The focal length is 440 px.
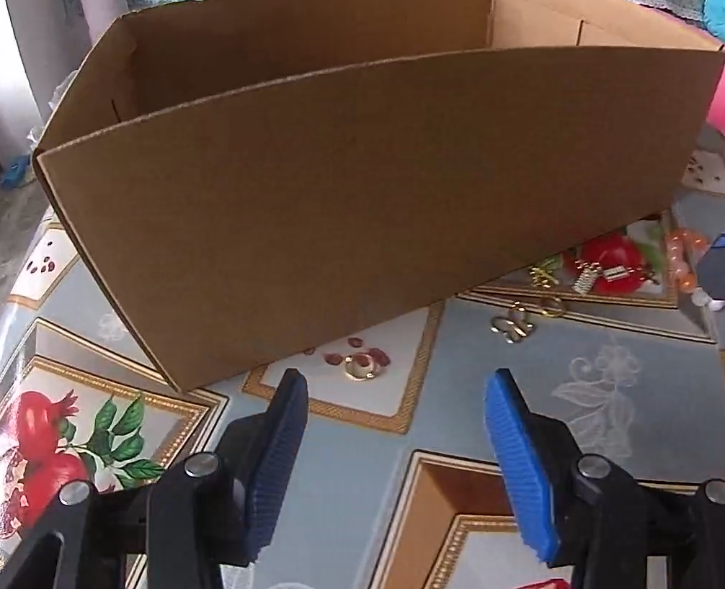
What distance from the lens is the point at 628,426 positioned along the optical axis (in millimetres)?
147

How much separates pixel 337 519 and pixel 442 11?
0.35 meters

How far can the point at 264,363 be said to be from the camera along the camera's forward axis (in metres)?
0.18

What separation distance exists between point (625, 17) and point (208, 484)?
0.31 m

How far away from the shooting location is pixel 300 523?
0.445 ft

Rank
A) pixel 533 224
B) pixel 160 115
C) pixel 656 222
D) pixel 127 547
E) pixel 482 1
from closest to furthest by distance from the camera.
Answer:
pixel 127 547 → pixel 160 115 → pixel 533 224 → pixel 656 222 → pixel 482 1

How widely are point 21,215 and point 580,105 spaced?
155.0 centimetres

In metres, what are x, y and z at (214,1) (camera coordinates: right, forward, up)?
(-0.104, 0.239, 0.195)

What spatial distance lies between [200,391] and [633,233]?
0.24 meters

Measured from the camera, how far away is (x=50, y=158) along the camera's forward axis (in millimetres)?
86

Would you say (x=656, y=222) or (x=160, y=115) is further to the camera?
(x=656, y=222)

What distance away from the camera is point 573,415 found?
15.4 centimetres

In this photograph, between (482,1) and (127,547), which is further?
(482,1)

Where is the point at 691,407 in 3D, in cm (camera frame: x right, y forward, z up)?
(13.9, 14.7, -5.1)

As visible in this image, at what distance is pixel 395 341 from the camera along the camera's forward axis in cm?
18.5

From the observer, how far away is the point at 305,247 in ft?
0.46

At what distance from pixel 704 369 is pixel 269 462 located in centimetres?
19.0

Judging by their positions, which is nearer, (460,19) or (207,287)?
(207,287)

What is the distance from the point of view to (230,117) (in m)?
0.10

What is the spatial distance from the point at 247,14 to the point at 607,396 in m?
0.31

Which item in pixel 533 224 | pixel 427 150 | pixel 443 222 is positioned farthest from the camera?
pixel 533 224

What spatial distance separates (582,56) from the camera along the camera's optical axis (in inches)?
4.74

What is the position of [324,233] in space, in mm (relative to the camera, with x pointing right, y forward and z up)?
(-12, 140, 19)
